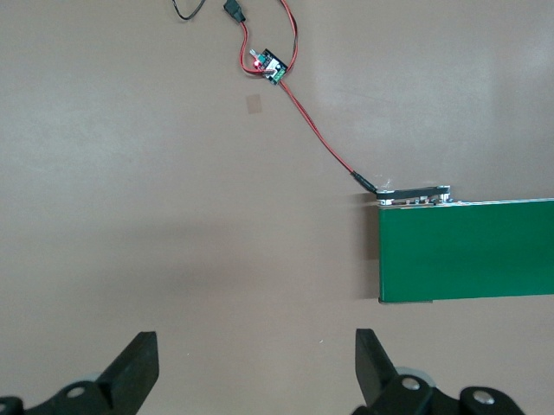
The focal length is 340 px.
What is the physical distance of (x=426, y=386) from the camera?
0.103m

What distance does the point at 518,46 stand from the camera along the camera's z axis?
0.526 meters

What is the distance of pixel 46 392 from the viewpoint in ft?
2.144

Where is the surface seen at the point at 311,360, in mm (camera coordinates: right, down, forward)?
(59, 279, 622)

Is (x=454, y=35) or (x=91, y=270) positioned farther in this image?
(x=91, y=270)

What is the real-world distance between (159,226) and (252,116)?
0.253 metres

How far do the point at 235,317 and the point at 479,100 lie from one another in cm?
55.8

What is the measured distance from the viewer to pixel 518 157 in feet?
1.810

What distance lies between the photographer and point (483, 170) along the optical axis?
0.557 m

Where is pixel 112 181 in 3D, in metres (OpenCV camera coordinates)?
(-0.292, -0.053, 0.584)

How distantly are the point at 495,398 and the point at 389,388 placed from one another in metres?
0.029

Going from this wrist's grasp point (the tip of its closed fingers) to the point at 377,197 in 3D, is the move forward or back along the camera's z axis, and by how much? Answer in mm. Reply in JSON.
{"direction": "forward", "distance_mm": 347}

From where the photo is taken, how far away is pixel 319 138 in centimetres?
56.0

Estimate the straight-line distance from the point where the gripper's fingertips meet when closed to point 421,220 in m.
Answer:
0.410

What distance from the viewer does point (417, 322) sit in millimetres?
602

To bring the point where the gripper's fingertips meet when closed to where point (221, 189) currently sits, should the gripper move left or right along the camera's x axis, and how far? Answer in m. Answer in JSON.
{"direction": "left", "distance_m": 0.091}

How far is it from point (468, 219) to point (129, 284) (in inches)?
22.97

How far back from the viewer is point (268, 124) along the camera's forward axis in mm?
560

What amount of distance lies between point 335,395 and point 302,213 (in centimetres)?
35.5

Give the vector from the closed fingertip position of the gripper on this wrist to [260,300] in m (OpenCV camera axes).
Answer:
(-0.025, 0.099, 0.443)

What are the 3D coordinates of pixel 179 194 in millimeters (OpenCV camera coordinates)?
(-174, -28, 584)

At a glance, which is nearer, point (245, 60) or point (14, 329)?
point (245, 60)

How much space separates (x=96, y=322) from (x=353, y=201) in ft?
1.726

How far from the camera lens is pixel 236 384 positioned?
0.636 m

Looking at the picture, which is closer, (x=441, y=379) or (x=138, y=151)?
(x=138, y=151)
